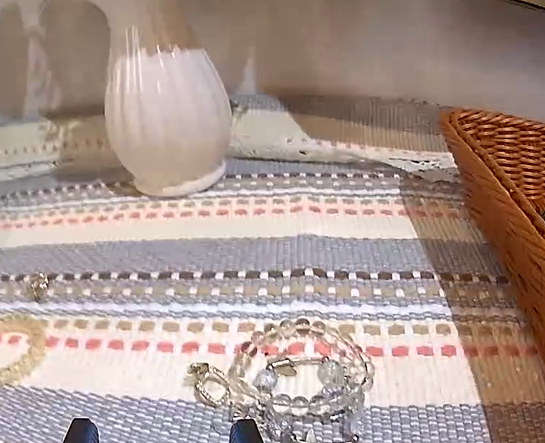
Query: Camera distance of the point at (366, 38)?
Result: around 38.6 centimetres
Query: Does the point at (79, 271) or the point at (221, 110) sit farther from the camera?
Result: the point at (221, 110)
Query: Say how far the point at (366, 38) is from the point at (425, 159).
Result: around 12.4 centimetres
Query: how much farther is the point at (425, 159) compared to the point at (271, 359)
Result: around 17.4 centimetres
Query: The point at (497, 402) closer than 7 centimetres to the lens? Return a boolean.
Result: false
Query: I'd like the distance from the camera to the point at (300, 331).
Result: around 20.9 centimetres
